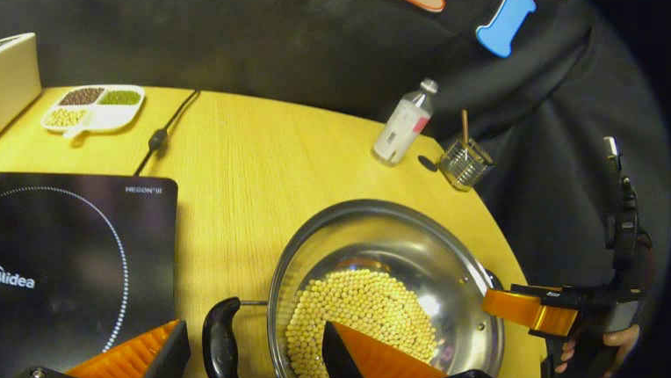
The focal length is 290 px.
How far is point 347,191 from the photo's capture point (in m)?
0.401

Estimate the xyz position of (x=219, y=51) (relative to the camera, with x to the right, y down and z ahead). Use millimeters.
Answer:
(-187, -287, 416)

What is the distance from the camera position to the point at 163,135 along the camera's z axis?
30.0 centimetres

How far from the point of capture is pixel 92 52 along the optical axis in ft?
1.033

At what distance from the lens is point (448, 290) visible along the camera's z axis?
292 mm

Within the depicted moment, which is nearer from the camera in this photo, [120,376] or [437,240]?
[120,376]

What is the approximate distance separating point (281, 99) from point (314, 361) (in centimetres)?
51.2

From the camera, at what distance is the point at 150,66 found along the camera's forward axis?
391 millimetres

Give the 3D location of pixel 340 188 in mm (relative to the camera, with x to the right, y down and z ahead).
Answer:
(7, -1, 400)

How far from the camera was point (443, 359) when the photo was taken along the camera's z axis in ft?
0.784

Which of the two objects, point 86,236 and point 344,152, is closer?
point 86,236

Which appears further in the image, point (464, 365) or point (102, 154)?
point (102, 154)

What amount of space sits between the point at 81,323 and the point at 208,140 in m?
0.319

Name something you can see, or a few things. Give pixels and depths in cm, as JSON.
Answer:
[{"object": "black induction cooktop", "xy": [46, 276], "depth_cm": 10.7}, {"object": "steel pot", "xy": [389, 241], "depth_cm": 29.8}]

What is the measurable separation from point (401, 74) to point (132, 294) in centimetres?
60.1

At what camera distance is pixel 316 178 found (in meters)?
0.396

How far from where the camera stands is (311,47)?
456 mm

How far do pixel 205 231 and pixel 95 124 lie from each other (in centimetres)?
25.8
